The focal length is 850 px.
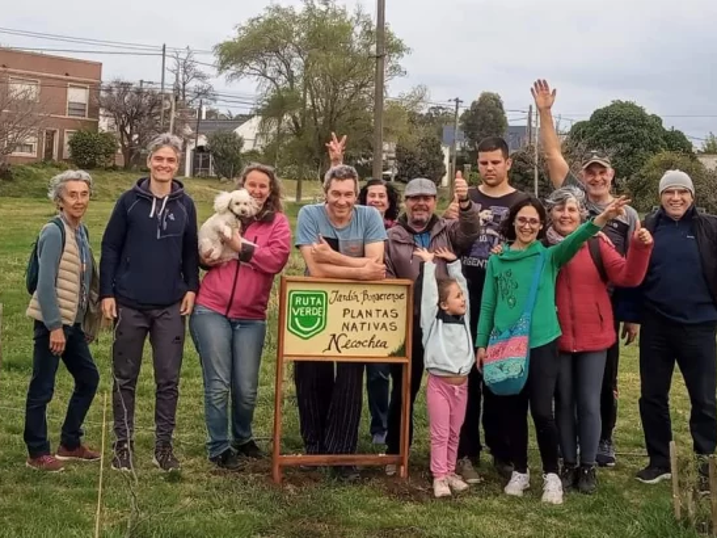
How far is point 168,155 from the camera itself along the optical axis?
5.05m

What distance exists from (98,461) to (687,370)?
12.0ft

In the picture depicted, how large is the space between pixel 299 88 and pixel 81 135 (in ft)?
41.1

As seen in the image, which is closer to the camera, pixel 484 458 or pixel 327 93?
pixel 484 458

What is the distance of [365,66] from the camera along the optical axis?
4549 centimetres

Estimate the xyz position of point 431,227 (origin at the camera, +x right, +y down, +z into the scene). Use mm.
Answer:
(452, -255, 5299)

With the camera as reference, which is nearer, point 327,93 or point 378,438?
point 378,438

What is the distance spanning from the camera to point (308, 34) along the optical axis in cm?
4755

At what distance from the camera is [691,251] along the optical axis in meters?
5.16

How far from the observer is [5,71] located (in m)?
51.0

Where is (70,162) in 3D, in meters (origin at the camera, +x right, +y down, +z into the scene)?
(-16.58, -6.15, 48.51)

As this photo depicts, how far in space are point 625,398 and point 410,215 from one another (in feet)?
13.1

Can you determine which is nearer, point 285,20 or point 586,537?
point 586,537

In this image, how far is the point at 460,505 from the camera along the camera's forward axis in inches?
191

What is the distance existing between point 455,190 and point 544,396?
1308mm

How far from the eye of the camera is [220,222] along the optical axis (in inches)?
199

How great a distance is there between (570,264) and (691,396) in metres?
1.11

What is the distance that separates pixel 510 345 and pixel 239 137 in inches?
2172

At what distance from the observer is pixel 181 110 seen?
56.3 m

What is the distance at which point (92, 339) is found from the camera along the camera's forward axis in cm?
528

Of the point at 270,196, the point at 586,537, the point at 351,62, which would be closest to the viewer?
the point at 586,537

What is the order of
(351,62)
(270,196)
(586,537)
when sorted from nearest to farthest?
(586,537) < (270,196) < (351,62)

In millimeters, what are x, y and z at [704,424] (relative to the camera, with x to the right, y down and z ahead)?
(2087, 938, 5242)
